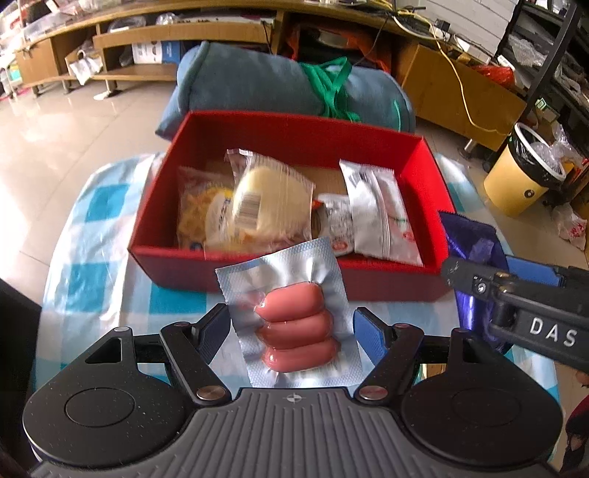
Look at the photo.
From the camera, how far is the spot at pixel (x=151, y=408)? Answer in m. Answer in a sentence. The estimated depth of the spot at pixel (x=151, y=408) from the camera is 0.050 m.
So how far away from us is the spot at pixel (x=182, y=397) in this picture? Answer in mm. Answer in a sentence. The camera sees the spot at pixel (x=182, y=397) at a depth of 57 mm.
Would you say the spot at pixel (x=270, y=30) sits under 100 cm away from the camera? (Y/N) Y.
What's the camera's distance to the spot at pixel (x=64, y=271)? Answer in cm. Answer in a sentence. The camera is separated from the spot at pixel (x=64, y=271) by 22.8 cm.
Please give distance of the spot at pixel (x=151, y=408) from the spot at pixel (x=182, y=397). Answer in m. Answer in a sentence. A straight line from the spot at pixel (x=151, y=408) to the spot at pixel (x=182, y=397) would be 0.009 m long.
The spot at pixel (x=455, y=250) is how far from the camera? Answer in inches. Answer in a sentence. The spot at pixel (x=455, y=250) sits 5.7 in from the camera.
